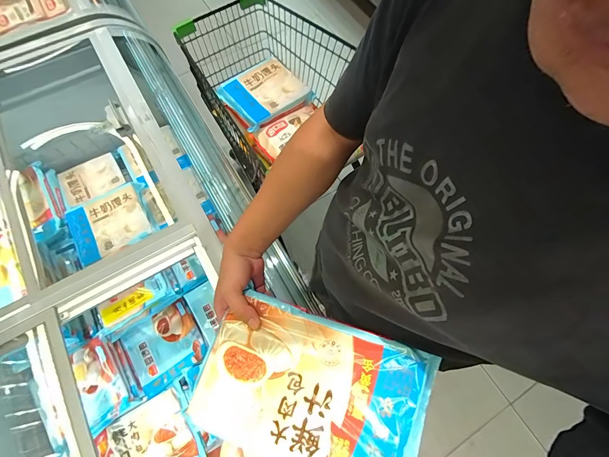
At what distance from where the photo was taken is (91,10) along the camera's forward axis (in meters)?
0.957

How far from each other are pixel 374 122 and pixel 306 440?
38.4 centimetres

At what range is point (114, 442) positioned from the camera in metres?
0.826

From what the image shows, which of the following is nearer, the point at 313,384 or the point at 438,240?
the point at 438,240

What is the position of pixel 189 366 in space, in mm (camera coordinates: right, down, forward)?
(-328, 394, 897)

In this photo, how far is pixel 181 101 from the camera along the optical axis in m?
1.274

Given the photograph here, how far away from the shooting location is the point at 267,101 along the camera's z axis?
41.58 inches

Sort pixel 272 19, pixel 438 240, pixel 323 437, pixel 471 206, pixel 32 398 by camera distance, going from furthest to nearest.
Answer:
pixel 272 19 > pixel 32 398 > pixel 323 437 > pixel 438 240 > pixel 471 206

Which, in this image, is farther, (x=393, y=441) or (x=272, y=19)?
(x=272, y=19)

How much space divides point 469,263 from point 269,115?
3.029 feet

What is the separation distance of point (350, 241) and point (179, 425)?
76.9cm

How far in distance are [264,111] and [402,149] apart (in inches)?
33.87

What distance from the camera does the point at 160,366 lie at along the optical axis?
0.903m

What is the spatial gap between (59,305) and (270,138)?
2.346ft

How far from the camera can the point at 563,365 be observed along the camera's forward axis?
19.9 centimetres

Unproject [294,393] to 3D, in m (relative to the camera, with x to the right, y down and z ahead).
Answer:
(-0.013, 0.216, 0.410)

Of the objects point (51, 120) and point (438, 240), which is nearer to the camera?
point (438, 240)

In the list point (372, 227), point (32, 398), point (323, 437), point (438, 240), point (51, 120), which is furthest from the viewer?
point (51, 120)

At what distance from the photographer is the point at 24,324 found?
59.8 centimetres

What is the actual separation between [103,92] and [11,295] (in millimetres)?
682

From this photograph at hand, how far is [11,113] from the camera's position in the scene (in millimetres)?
928

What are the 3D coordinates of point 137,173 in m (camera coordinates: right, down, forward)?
(-0.647, -0.213, 1.211)

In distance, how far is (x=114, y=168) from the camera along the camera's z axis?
3.858 ft
